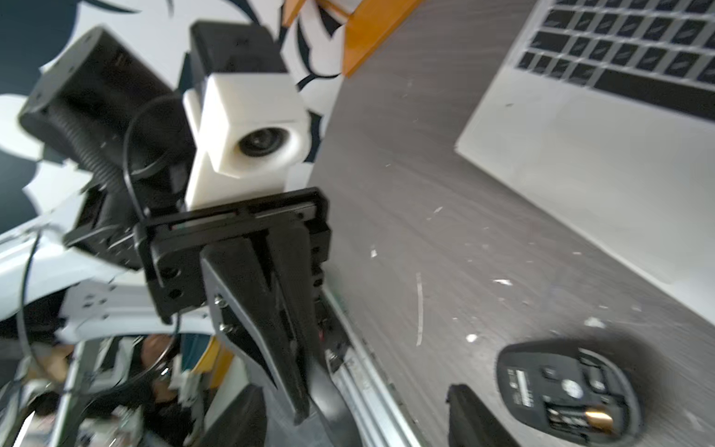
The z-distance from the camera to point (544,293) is 258 mm.
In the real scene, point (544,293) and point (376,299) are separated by 222 mm, point to point.
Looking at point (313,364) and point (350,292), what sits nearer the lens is point (313,364).
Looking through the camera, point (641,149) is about 217 mm away.
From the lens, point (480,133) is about 332 mm away.
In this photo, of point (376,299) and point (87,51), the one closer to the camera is point (87,51).
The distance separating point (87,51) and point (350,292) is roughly 398 mm.
